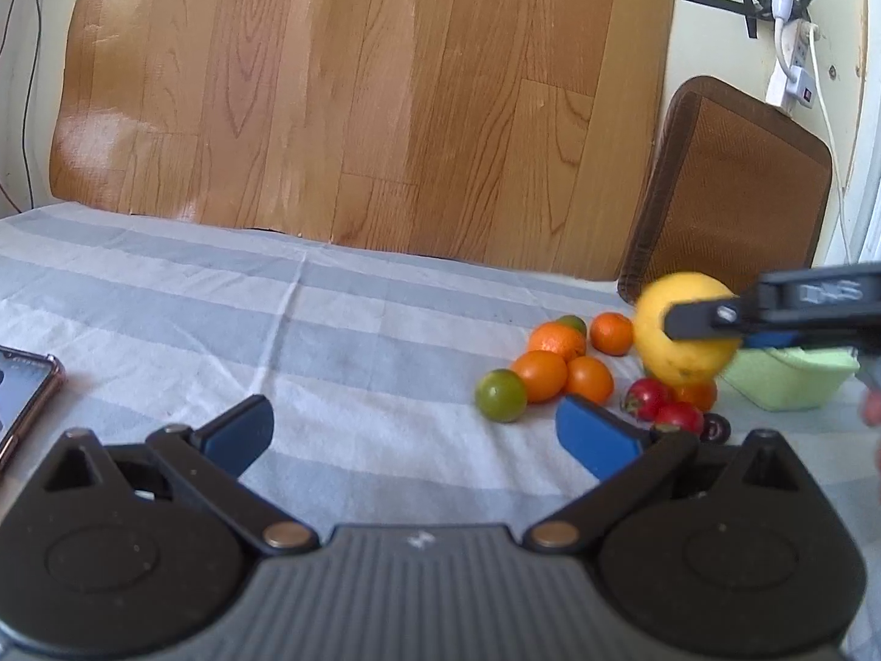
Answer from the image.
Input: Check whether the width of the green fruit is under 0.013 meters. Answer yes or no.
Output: No.
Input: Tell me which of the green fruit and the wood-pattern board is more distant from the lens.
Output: The wood-pattern board.
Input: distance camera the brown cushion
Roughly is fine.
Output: 0.49 meters.
